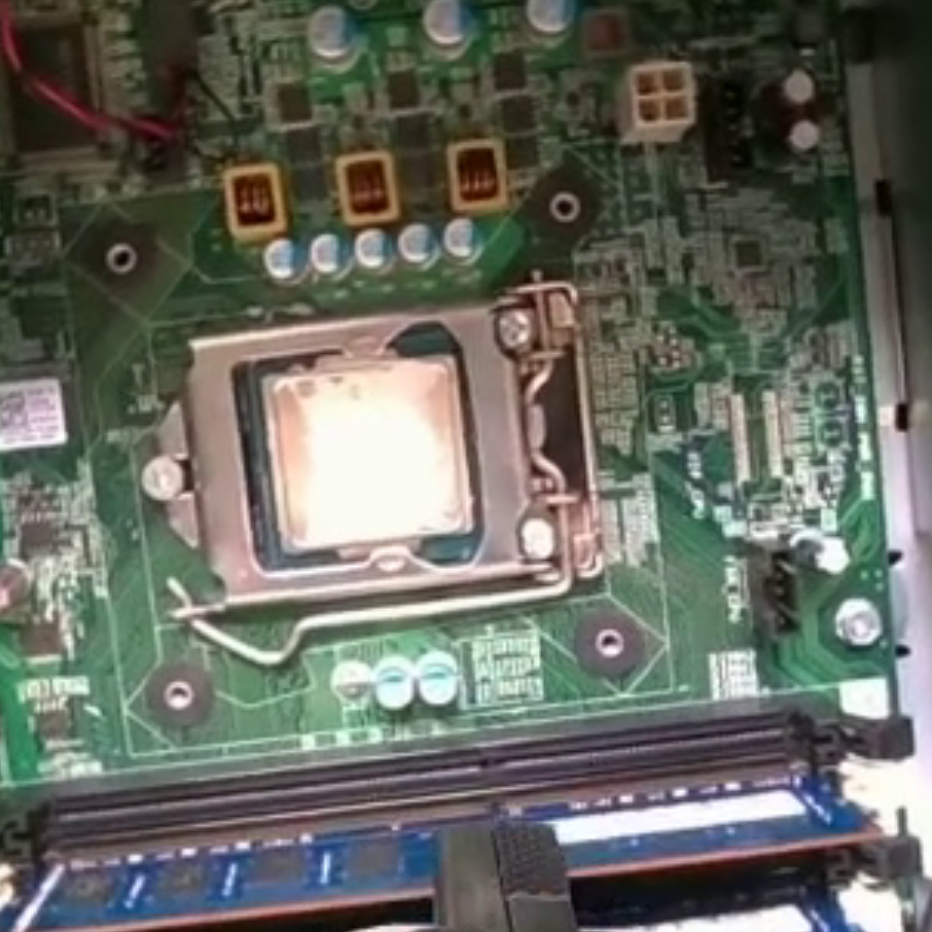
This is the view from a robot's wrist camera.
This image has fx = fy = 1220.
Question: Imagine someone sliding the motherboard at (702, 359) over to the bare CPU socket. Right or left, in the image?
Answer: Left.

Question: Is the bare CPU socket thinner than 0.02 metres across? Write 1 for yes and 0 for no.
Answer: 0

